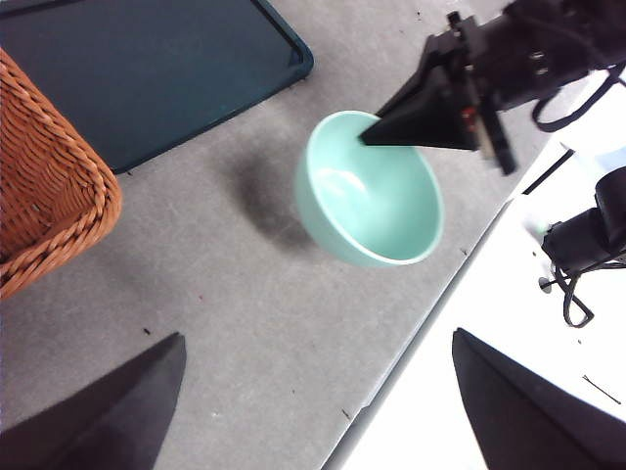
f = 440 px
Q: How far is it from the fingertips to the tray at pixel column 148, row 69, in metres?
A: approx 0.346 metres
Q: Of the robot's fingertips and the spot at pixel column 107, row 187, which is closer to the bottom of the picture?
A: The robot's fingertips are nearer the bottom of the picture than the spot at pixel column 107, row 187.
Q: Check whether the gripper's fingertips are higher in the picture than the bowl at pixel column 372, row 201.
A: No.
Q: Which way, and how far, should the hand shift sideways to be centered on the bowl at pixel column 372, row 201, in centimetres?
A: For the bowl at pixel column 372, row 201: 4.4 centimetres right.
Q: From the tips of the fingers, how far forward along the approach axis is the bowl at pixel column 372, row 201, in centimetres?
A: About 26.3 centimetres, forward only.
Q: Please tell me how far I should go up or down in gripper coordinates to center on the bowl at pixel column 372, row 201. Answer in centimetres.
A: It's 3.5 centimetres down.
